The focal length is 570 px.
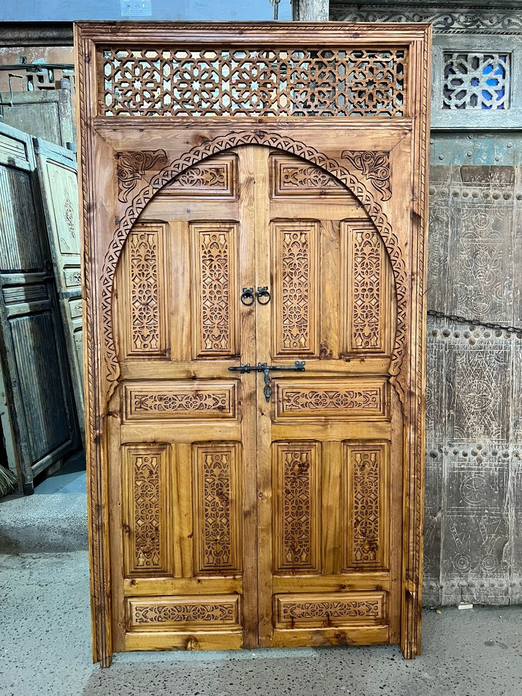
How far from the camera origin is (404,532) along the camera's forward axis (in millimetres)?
2395

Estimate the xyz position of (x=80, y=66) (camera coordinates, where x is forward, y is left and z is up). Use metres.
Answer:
(2.15, 0.68, 1.06)

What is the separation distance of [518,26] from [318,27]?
1.07m

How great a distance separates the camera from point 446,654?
2.42 m

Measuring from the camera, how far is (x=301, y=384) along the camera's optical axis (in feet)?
7.72

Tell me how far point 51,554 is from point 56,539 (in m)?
0.18

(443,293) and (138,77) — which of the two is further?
(443,293)

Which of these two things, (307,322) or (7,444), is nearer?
(307,322)

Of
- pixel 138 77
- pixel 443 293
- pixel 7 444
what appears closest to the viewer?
pixel 138 77

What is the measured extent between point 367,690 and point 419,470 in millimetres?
861

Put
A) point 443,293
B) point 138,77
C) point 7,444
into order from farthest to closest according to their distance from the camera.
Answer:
point 7,444 > point 443,293 > point 138,77

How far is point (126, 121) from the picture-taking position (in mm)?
2189

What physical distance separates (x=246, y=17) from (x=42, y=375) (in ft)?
9.91

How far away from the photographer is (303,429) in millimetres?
2365

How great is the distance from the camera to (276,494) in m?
2.39

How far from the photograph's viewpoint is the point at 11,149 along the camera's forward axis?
4176 mm

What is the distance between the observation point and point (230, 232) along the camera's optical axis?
90.1 inches

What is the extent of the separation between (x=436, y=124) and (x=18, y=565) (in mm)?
3151

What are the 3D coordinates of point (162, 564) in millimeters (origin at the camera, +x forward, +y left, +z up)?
(2387, 410, -903)

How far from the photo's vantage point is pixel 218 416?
236 centimetres

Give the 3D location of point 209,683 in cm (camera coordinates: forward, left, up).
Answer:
(225, 20, -131)

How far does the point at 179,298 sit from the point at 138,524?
0.95 meters

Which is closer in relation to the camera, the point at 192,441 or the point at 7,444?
the point at 192,441
